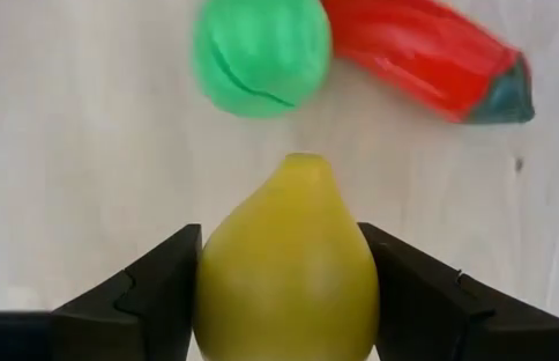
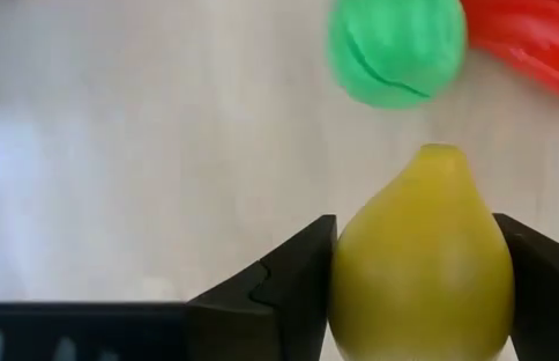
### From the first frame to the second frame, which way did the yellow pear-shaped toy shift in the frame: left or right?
Right.

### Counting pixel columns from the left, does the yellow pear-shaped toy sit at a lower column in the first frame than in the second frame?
Yes.

